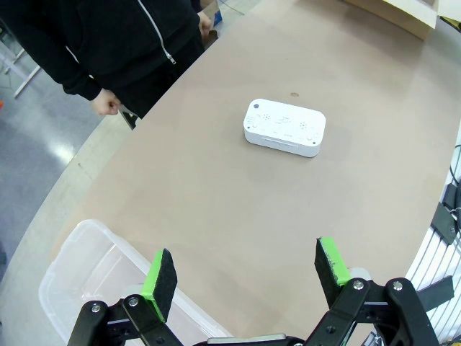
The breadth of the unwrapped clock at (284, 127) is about 8.1 cm.
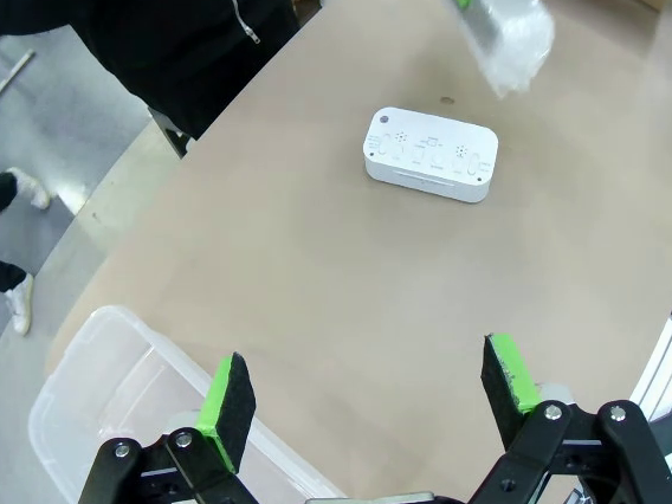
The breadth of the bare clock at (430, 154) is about 8.2 cm.
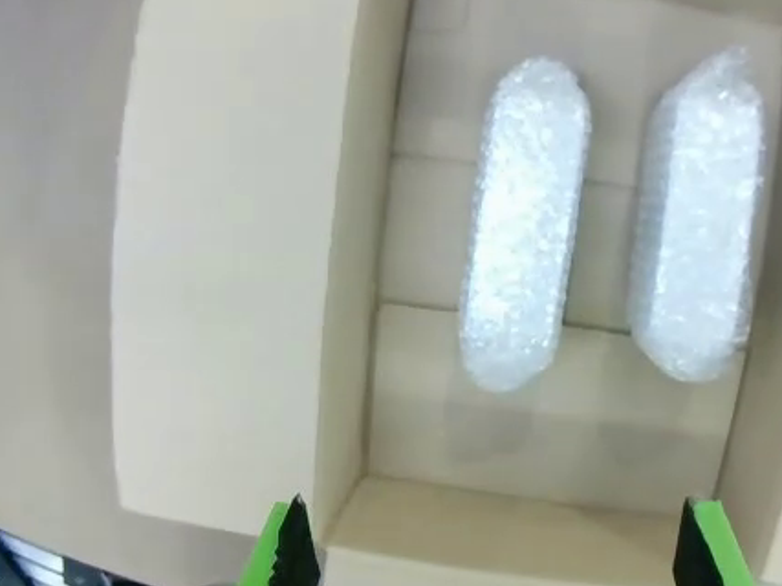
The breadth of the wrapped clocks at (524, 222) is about 5.5 cm.
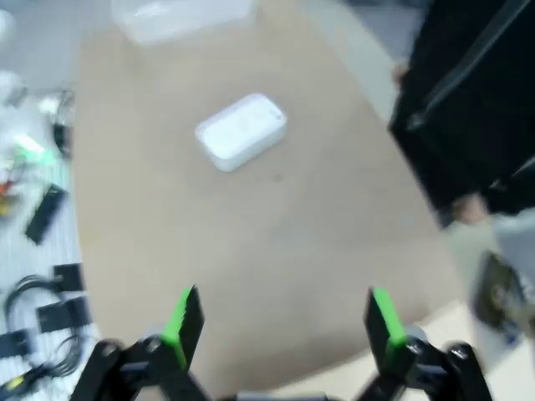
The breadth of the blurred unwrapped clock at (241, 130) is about 9.4 cm.
